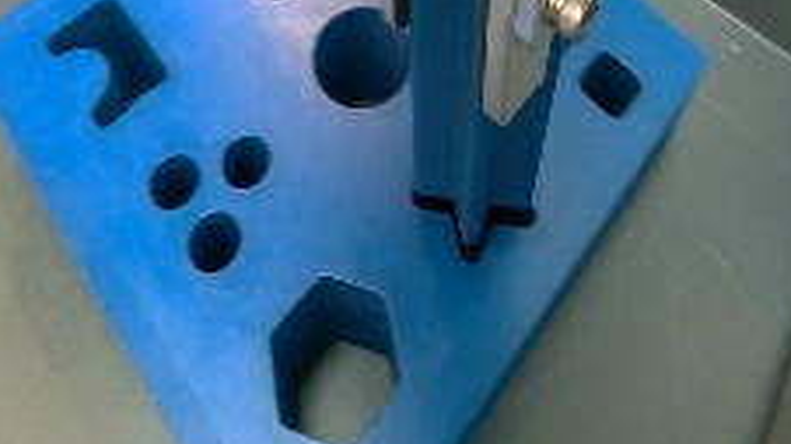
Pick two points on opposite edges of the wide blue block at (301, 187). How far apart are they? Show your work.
Physical size ≈ 24.0 cm
Edge pixels: (30, 1), (526, 343)
Apparent size = √((526 - 30)² + (343 - 1)²) = 602 px
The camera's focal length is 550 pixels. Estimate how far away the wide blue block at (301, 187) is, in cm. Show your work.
Depth = focal length × physical size / apparent size = 550 × 24.0 / 602 = 21.9 cm
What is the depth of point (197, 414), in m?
0.172
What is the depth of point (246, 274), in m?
0.192
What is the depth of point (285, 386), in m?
0.200
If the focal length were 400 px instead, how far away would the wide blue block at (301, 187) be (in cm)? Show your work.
Depth = focal length × physical size / apparent size = 400 × 24.0 / 602 = 15.9 cm
